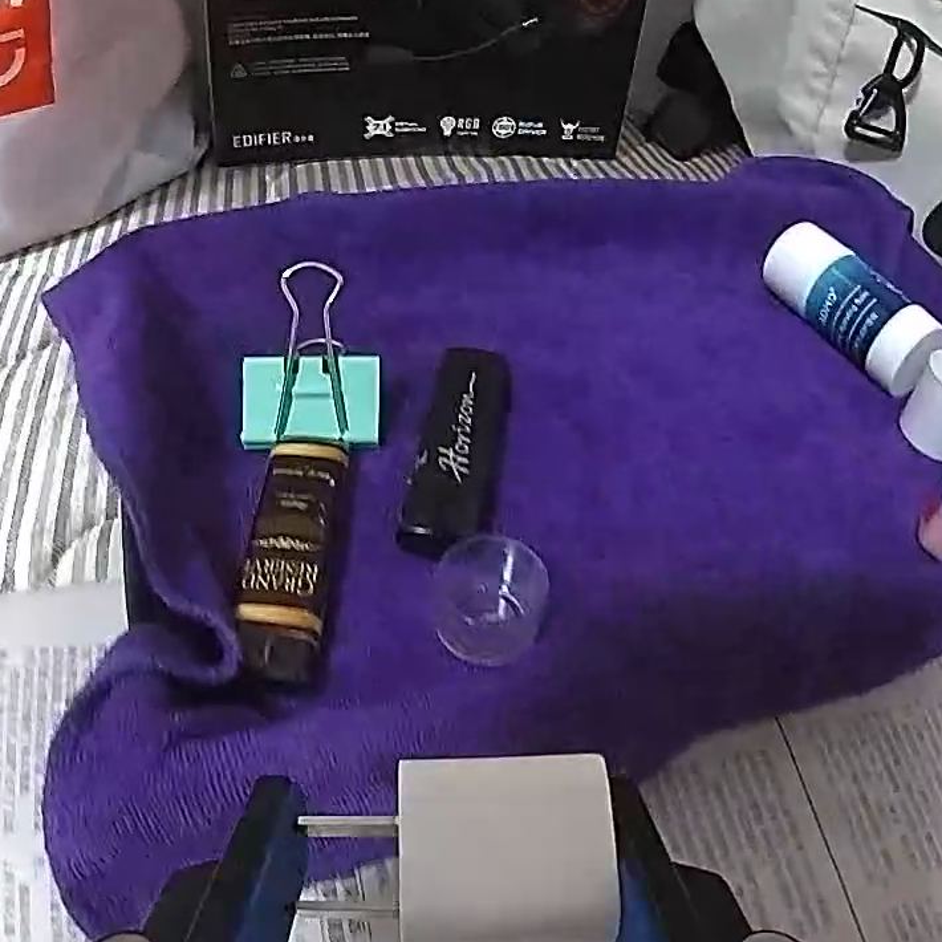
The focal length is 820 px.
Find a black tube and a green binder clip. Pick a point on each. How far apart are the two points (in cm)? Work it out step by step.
Black tube: at (457, 454), depth: about 22.6 cm
Green binder clip: at (312, 393), depth: about 23.5 cm
Offset across the image: about 4.7 cm
Depth offset = 23.5 - 22.6 = 0.9 cm
Total distance = sqrt(offset across the image^2 + depth offset^2) = sqrt(4.7^2 + 0.9^2) = 4.8 cm
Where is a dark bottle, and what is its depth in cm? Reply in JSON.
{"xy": [295, 565], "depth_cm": 20.3}
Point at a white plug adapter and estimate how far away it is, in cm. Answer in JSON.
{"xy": [503, 860], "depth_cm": 9.9}
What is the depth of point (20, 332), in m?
0.280
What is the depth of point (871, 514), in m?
0.241
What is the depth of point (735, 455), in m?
0.251
